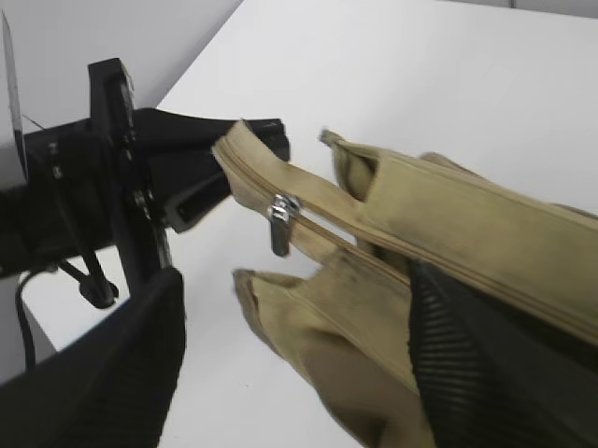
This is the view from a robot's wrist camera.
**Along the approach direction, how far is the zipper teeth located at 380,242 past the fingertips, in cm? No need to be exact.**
9

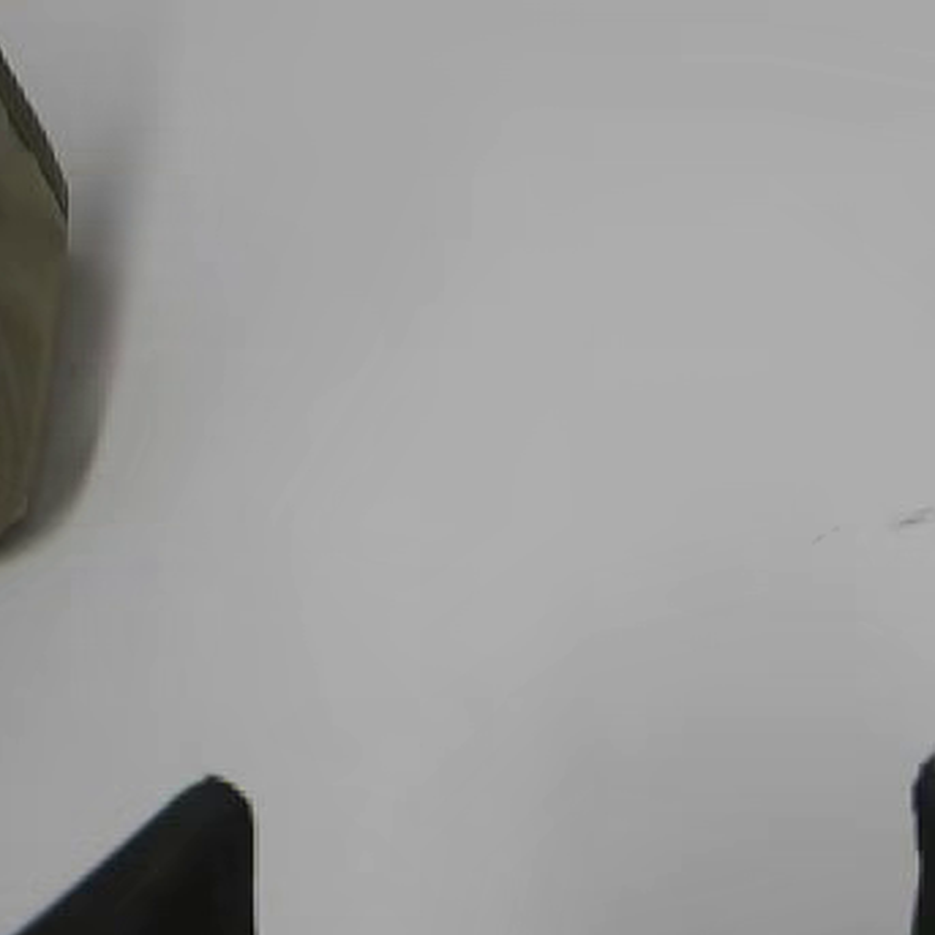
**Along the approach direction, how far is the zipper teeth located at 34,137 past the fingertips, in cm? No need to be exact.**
38

